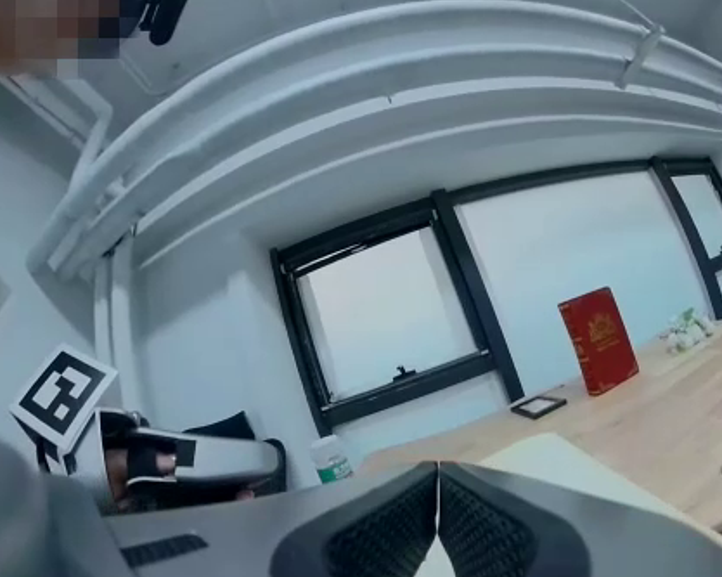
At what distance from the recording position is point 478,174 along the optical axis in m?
1.200

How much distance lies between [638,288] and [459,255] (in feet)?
3.497

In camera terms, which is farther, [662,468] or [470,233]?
[470,233]

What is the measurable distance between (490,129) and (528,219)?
50.3cm

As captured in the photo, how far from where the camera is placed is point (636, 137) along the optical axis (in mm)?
899

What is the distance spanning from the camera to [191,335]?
114.3cm

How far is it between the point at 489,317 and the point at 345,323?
68.9 centimetres

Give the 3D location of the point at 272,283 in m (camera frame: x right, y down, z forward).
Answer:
(-0.438, -0.031, 1.335)

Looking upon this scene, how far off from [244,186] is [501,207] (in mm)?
1275

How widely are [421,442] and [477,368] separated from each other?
49.0 cm

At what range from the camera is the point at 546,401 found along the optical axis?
0.578 metres

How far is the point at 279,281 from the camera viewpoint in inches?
53.64

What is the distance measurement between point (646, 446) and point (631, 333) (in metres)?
1.193

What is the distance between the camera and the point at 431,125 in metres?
1.103

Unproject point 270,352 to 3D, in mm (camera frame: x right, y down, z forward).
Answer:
(-377, 252, 1076)

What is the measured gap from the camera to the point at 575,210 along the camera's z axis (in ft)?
3.761

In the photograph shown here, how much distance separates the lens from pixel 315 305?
1363 millimetres

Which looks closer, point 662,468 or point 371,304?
point 662,468

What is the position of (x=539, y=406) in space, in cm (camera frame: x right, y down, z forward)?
(48.4, 32.3, 56.3)

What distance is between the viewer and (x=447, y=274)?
4.041 feet
